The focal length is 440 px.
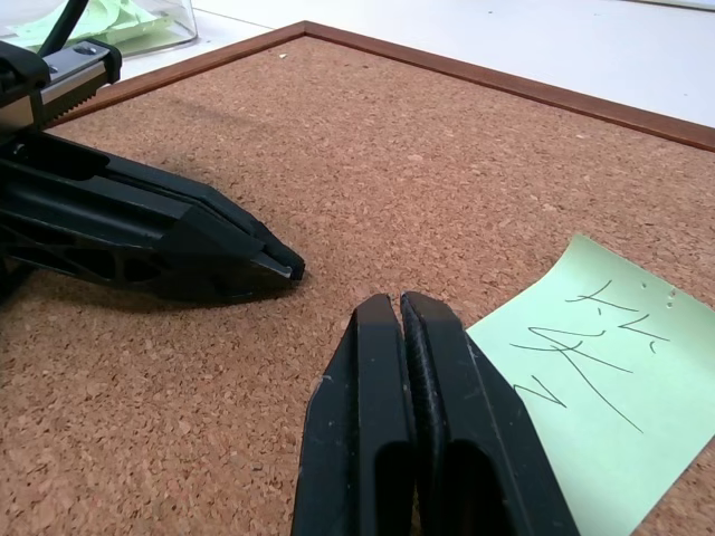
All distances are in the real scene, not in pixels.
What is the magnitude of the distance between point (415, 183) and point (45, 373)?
0.414 ft

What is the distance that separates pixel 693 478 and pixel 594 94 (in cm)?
19.1

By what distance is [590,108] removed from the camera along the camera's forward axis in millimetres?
201

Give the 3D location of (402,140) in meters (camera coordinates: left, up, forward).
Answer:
(-0.021, 0.054, 0.185)

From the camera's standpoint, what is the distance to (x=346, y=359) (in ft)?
0.25

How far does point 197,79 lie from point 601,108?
0.20 metres

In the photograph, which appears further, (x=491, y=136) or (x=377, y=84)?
(x=377, y=84)

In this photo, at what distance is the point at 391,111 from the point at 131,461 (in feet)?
0.57

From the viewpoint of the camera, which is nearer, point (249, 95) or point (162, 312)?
point (162, 312)

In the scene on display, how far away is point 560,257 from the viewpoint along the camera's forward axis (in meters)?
0.13

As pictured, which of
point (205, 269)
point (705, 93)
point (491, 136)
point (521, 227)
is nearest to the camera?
point (205, 269)

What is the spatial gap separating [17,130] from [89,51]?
0.129 feet

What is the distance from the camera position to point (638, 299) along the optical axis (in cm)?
12.0

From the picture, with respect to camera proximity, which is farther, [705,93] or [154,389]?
[705,93]

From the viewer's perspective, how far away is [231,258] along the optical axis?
0.362 ft

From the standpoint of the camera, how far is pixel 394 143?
0.18 meters

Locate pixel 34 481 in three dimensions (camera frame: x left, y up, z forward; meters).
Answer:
(0.064, -0.043, 0.088)

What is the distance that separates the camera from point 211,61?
247 millimetres

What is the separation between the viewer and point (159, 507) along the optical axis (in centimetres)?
8.4

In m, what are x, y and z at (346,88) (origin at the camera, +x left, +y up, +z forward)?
(0.002, 0.092, 0.223)

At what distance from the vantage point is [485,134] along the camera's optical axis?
188 millimetres

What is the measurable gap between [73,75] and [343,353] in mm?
117

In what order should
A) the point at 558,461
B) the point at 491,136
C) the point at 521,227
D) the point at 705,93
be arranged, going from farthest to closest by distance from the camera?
1. the point at 705,93
2. the point at 491,136
3. the point at 521,227
4. the point at 558,461
